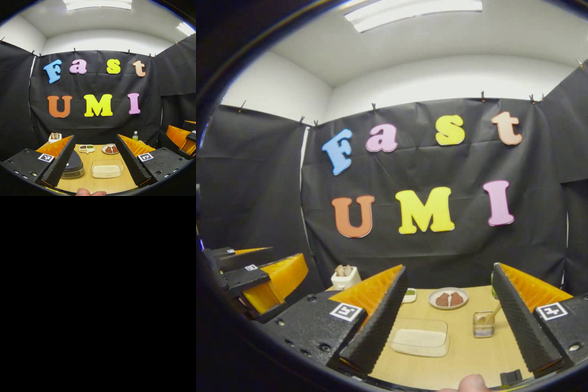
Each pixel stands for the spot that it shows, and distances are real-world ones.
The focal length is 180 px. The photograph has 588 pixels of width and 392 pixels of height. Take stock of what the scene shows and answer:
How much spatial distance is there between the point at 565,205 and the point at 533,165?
380 millimetres

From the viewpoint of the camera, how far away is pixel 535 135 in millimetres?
849

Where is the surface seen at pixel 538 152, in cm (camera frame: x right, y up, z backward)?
(94.8, 35.4, -83.5)

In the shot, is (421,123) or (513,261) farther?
(421,123)

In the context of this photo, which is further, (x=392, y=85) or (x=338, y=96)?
(x=338, y=96)

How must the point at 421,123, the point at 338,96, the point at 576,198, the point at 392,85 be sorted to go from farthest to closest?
the point at 338,96
the point at 392,85
the point at 421,123
the point at 576,198

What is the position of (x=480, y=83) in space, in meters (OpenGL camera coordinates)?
(0.751, 1.305, -1.239)

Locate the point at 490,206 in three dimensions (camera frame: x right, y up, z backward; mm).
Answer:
(581, -72, -916)

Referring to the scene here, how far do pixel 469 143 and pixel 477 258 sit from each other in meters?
0.855

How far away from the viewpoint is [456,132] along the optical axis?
1068 millimetres

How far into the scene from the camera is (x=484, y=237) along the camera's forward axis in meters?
0.901

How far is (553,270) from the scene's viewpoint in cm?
66.0

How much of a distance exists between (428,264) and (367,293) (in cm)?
101.6

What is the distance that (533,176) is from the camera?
2.745 feet

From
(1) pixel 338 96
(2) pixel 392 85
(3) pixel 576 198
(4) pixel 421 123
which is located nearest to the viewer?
(3) pixel 576 198

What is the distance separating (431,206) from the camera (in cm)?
105.6

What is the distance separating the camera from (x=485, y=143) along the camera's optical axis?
98.5 cm

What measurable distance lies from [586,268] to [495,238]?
0.656 m

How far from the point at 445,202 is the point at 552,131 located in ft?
3.266

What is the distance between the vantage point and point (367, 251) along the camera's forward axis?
1.118 metres

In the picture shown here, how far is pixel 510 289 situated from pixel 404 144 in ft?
3.879

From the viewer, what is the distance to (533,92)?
98.2 cm

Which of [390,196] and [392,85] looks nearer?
[390,196]
